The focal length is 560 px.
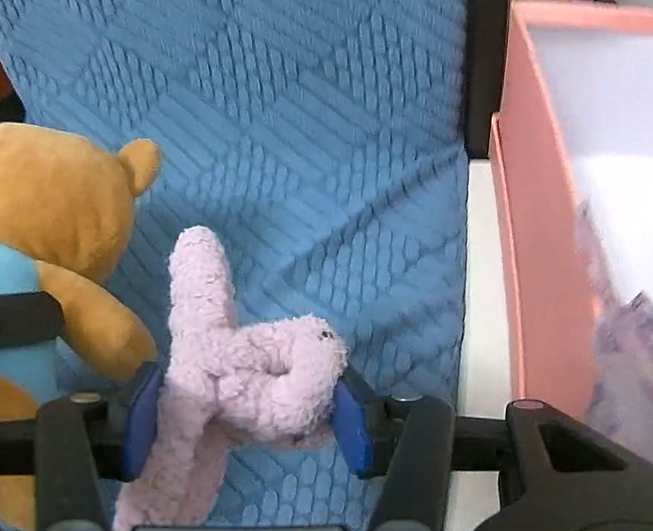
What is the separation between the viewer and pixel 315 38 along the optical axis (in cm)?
32.1

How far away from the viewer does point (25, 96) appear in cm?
37.9

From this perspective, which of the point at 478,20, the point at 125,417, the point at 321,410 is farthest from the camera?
the point at 478,20

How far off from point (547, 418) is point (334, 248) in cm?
24.8

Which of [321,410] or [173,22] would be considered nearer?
[321,410]

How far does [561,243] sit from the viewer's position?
198 millimetres

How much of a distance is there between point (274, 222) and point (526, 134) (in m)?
0.166

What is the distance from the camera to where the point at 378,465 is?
0.321 ft

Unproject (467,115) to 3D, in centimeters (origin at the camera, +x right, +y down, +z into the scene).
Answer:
(9.2, -9.4, 34.2)

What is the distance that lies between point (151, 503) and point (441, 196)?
0.898 ft

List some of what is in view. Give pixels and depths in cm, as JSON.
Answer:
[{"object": "lilac fuzzy plush toy", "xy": [240, 369], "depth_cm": 12.8}, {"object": "blue textured cover", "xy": [232, 38], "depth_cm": 33.2}]

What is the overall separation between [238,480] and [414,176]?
20.9 cm

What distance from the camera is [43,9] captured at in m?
0.325

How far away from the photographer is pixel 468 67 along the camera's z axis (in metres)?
0.315

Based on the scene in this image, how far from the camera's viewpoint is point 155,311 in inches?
12.65

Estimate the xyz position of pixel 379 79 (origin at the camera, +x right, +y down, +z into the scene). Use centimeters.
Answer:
(3.5, -11.4, 33.2)

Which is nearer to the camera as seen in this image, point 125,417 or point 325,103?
point 125,417

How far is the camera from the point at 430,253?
0.324m
